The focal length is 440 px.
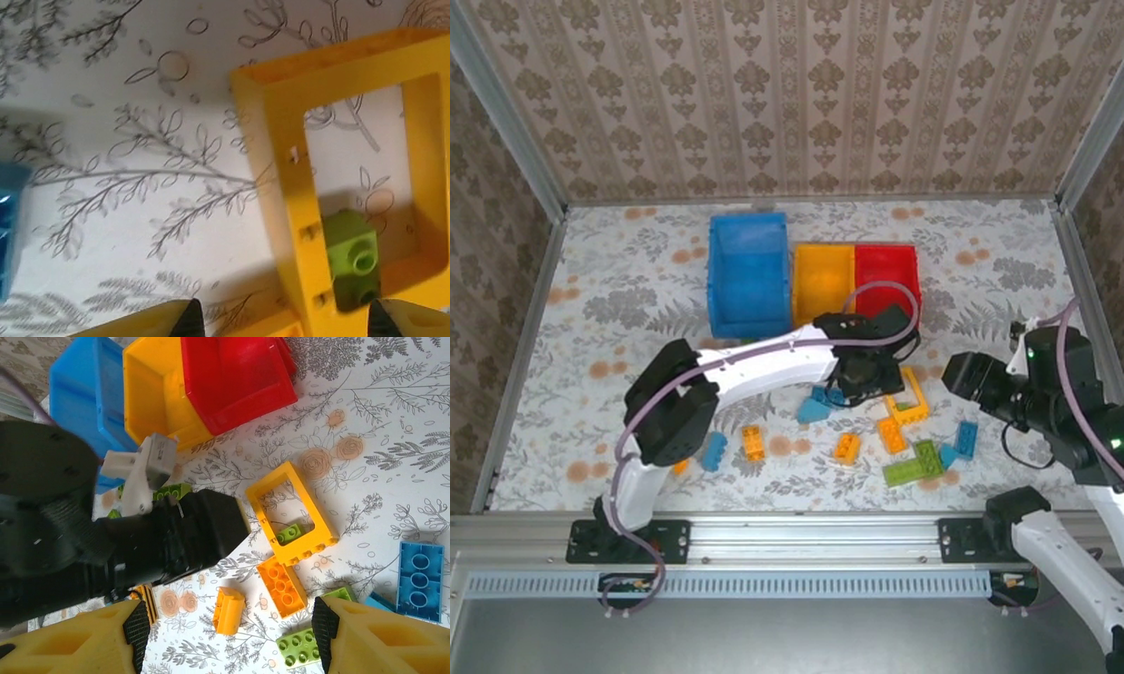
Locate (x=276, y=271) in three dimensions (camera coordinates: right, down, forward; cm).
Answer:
(2.0, 3.9, 16.4)

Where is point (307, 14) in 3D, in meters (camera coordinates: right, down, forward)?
(0.027, -0.050, 0.136)

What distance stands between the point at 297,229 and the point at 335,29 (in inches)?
2.66

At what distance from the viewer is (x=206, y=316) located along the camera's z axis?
16.3cm

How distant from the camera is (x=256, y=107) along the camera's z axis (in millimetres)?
116

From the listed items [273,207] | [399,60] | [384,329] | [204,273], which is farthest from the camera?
[204,273]

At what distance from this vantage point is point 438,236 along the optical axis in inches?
5.95

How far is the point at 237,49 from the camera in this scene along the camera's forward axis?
13.5cm

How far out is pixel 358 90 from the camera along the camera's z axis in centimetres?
11.3

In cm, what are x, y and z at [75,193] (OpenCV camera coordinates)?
(-4.5, 0.7, 13.8)

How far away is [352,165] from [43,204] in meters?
0.104

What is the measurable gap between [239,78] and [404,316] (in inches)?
3.13

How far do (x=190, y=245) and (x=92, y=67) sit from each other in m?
0.066

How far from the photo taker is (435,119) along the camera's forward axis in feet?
0.423

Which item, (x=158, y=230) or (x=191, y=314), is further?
(x=158, y=230)

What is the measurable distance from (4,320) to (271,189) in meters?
0.094

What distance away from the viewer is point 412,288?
5.62 inches

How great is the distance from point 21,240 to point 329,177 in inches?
4.03

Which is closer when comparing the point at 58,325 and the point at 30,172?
the point at 30,172

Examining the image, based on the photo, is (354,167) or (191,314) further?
(354,167)

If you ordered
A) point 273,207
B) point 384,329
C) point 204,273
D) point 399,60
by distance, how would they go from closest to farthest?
point 384,329 < point 399,60 < point 273,207 < point 204,273

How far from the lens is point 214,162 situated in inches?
5.70

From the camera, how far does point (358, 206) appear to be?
164mm
